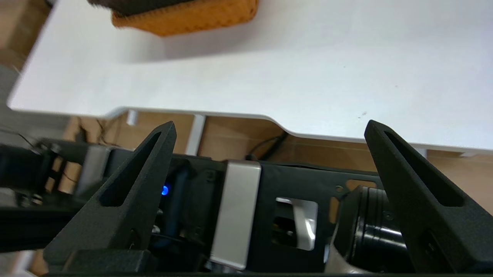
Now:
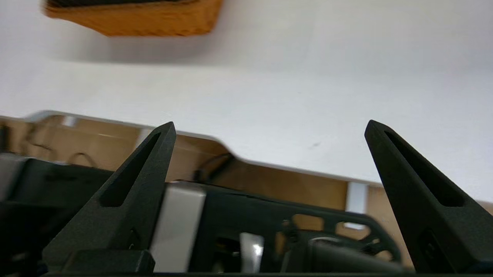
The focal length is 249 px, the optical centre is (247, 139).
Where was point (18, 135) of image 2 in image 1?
[94, 136]
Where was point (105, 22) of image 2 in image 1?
[160, 24]
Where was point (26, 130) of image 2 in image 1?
[100, 131]
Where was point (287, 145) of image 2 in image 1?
[335, 117]
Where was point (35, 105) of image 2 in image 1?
[111, 103]
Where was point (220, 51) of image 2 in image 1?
[264, 36]
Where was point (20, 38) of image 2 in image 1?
[94, 50]
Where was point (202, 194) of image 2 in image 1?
[259, 168]
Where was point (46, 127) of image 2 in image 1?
[113, 128]
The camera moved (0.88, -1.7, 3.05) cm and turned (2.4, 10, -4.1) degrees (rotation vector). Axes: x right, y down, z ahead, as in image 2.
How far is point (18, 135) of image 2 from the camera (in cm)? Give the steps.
Match in image 1: (94, 136)
Lens distortion: small
Without the rotation = (94, 136) rotated by (-2.4, -10, 4.1) degrees = (27, 133)
Shift in x = 27 - 18 = 9 px, too small to triangulate
Estimated depth ≈ 126.3 cm
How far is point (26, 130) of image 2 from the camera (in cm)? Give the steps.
Match in image 1: (100, 131)
Lens distortion: small
Without the rotation = (100, 131) rotated by (-2.4, -10, 4.1) degrees = (35, 128)
Shift in x = 35 - 26 = 9 px, too small to triangulate
Estimated depth ≈ 126.6 cm
